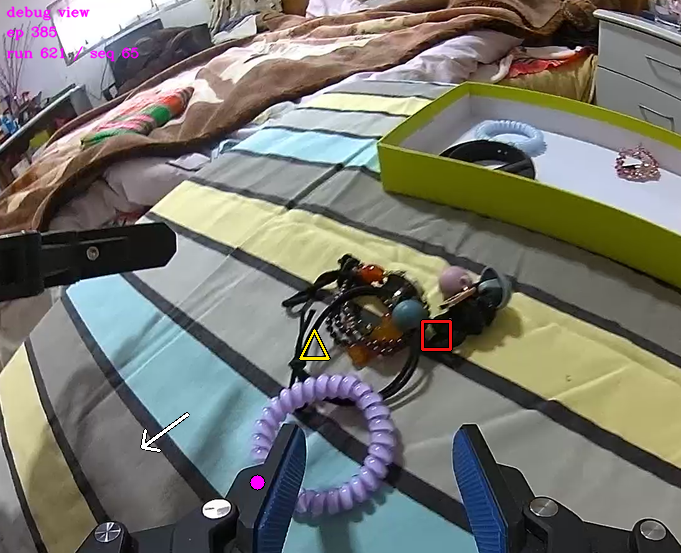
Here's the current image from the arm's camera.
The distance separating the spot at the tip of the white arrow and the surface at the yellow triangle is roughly 3.8 in.
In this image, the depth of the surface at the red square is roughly 5.9 in.
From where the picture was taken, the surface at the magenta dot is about 3.2 in away.
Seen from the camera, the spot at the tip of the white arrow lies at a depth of 5.8 in.
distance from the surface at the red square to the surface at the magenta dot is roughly 3.7 in
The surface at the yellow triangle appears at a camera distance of 6.6 in.
